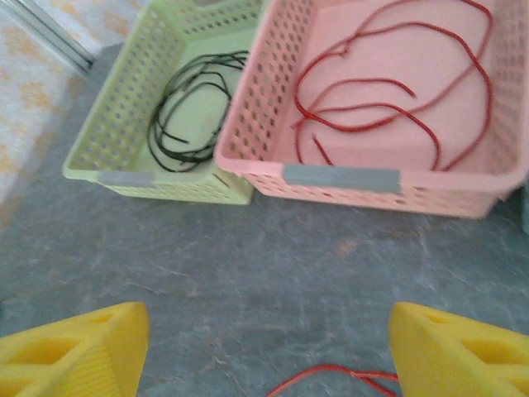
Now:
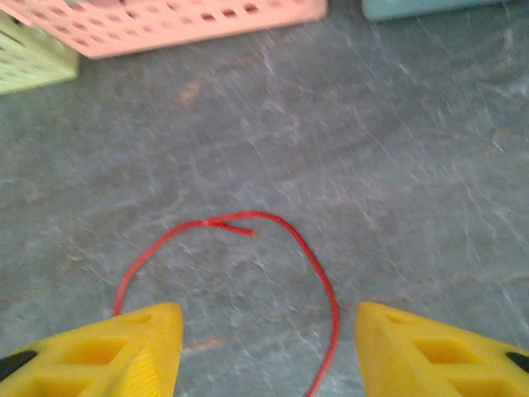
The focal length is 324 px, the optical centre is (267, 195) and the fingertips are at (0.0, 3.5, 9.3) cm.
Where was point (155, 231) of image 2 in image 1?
[299, 362]
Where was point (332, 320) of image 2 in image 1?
out of view
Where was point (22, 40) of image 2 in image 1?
[229, 183]
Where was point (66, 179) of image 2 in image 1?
[224, 287]
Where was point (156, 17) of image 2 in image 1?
[339, 192]
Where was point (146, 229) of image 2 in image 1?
[291, 357]
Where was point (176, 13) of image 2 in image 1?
[357, 194]
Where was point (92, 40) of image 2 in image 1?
[277, 189]
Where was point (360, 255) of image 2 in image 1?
out of view
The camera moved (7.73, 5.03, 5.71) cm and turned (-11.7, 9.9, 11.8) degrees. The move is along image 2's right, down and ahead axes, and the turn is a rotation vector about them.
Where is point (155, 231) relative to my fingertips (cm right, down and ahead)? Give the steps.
Same point in image 1: (299, 362)
Lens distortion: small
With the camera's turn undone = (299, 362) rotated by (11.7, -9.9, -11.8) degrees = (267, 281)
Disparity in x = 267 - 155 = 112 px
Pixels from centre = 267 - 267 = 0 px
Depth = (focal length × move right - pixels from centre × move ahead) / disparity = (324 × 7.73 - 0 × 5.71) / 112 = (2504.52 - 0) / 112 = 2504.52 / 112 = 22.4 cm
Right of the camera = (x - centre x) × depth / focal length = (155 - 267) × 22.4 / 324 = -7.7 cm
Down from the camera = (y - centre y) × depth / focal length = (231 - 195) × 22.4 / 324 = 2.5 cm
Offset = (right, down, depth) - fingertips = (-7.7, 2.5, 22.4) - (0.0, 3.5, 9.3) = (-7.7, -1.0, 13.1) cm
Between the fingers? no
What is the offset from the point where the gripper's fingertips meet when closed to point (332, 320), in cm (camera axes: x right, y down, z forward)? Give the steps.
Same point in image 1: out of view, so can't triangulate
Estimated depth ≈ 17.8 cm
Right of the camera = (x - centre x) × depth / focal length = (332 - 267) × 17.8 / 324 = 3.6 cm
Down from the camera = (y - centre y) × depth / focal length = (320 - 195) × 17.8 / 324 = 6.9 cm
Offset = (right, down, depth) - fingertips = (3.6, 6.9, 17.8) - (0.0, 3.5, 9.3) = (3.6, 3.4, 8.5) cm
Between the fingers? no
